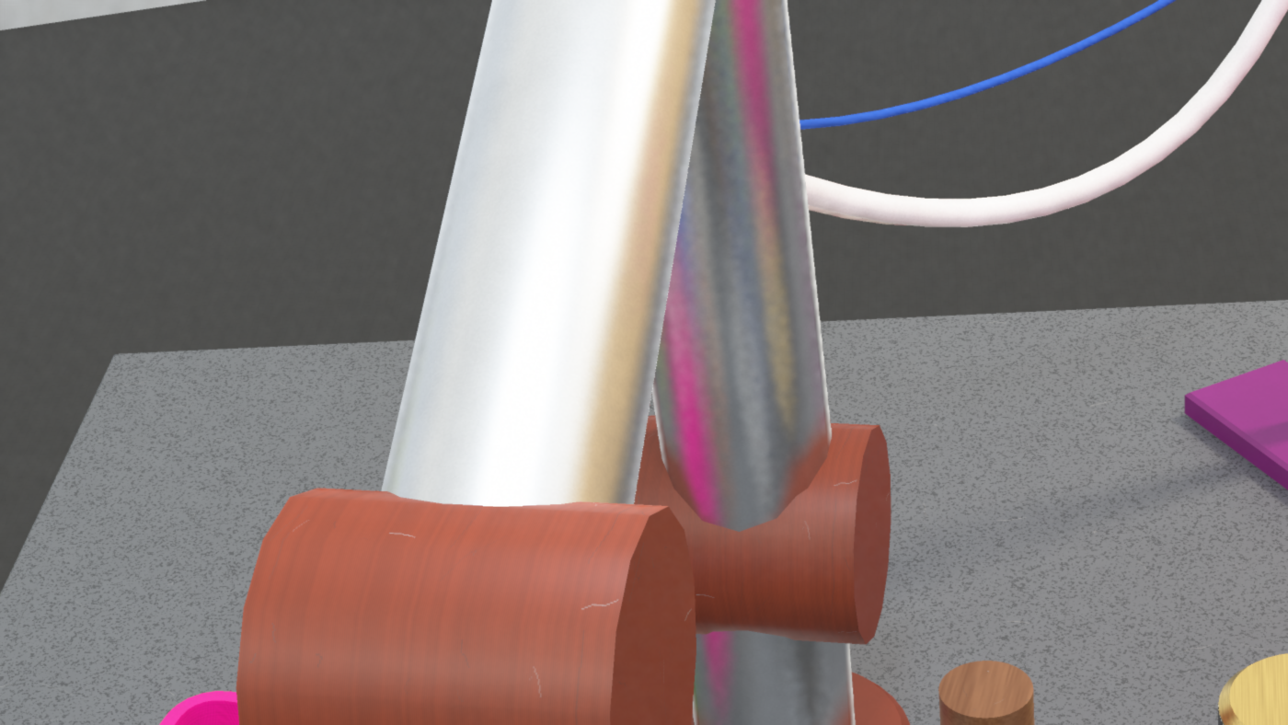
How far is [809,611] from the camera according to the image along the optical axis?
1088 mm

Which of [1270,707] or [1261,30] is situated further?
[1261,30]

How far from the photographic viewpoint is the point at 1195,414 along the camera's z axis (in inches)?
56.03

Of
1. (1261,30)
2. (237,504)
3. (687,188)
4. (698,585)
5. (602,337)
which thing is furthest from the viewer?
(237,504)

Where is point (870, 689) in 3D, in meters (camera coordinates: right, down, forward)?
(0.099, 0.143, 1.201)

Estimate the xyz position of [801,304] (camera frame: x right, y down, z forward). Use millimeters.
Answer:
(60, -22, 1037)

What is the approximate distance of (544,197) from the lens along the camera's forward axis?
761 mm

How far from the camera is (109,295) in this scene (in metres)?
2.994

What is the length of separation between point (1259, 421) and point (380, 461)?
461mm

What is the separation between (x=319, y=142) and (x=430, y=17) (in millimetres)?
372

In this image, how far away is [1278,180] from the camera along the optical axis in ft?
9.728

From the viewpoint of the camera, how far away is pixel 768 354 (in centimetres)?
103.6

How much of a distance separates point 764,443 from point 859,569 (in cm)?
7.0

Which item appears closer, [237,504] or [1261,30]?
[1261,30]

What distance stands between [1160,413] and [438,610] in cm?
83.1

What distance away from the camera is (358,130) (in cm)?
330.5

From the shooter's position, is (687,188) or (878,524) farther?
(878,524)

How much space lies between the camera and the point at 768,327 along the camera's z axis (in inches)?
40.52

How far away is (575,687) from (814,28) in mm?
2831

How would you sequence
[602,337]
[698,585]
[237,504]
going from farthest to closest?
[237,504] > [698,585] > [602,337]

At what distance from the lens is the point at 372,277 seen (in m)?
2.973

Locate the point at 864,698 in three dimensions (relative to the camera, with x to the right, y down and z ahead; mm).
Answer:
(96, 146, 1196)

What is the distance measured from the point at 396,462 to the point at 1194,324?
868 mm
